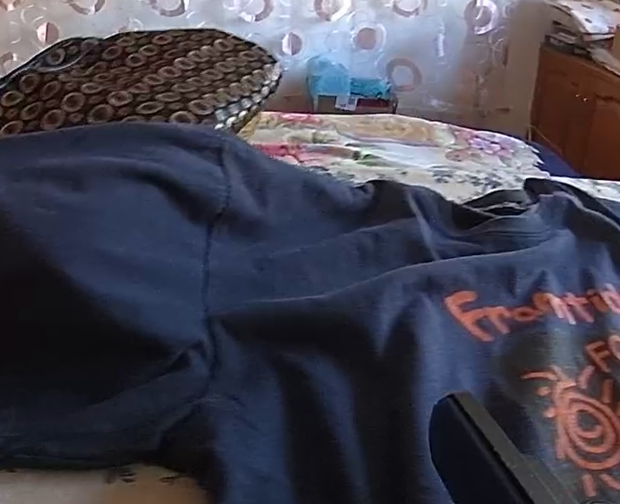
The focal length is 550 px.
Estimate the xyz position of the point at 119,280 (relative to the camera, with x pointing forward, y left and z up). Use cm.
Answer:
(23.4, 8.4, -1.3)

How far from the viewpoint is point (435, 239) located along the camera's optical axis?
36.0cm

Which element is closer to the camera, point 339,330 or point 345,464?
point 345,464

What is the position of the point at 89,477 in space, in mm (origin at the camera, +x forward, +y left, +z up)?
(190, 83, -89)

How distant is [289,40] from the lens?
1.99 m

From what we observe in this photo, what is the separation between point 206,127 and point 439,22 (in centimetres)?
193.6

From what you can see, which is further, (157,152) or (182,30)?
(182,30)

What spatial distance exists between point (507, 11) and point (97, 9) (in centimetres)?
160.1

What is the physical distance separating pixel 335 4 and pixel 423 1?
0.35 meters

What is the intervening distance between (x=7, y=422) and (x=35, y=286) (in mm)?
61

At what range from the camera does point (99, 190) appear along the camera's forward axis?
254 millimetres

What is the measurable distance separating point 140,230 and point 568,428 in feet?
0.75

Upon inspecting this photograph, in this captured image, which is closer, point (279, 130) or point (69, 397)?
point (69, 397)

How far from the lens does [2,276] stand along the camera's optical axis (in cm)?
21.8

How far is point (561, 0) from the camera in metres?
1.89

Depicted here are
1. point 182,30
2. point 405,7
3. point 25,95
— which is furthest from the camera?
point 405,7

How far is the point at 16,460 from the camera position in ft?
0.61

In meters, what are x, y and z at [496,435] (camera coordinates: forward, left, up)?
(0.093, -0.035, -0.033)

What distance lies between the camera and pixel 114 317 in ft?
0.74

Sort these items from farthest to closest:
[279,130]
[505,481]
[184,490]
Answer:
[279,130] → [184,490] → [505,481]

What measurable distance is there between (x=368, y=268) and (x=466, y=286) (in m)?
0.06

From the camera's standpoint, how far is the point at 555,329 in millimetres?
296

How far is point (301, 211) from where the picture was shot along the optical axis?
1.119 feet
